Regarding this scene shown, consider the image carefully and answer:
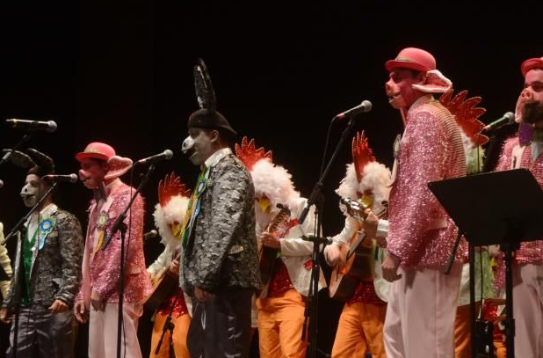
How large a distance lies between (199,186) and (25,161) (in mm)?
1157

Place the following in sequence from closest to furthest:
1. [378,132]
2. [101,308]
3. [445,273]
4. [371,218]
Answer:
[445,273], [371,218], [101,308], [378,132]

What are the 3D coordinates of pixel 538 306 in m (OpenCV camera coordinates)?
(1.28, 0.61, 4.39)

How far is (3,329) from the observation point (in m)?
10.1

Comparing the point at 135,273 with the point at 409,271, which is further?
the point at 135,273

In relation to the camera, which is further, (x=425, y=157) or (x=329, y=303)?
(x=329, y=303)

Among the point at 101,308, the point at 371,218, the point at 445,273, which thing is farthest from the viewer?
the point at 101,308

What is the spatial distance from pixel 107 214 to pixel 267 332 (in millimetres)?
1637

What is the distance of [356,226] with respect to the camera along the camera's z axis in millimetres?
6790

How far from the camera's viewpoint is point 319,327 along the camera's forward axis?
840 centimetres

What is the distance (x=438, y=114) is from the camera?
4619 millimetres

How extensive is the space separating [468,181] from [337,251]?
10.3 feet

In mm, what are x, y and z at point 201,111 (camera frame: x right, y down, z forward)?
(-431, -419, 5873)

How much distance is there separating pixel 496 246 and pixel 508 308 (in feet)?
3.78

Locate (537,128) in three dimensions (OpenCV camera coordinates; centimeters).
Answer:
(134, -25, 466)

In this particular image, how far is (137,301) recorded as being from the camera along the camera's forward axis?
6259 millimetres

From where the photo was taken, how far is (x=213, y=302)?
5571mm

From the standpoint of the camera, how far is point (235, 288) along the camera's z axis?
551cm

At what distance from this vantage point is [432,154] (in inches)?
177

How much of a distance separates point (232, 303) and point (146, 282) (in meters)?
1.02

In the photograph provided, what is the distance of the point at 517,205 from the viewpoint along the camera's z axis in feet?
12.0

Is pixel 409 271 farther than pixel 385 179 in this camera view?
No

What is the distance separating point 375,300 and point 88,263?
2.05m
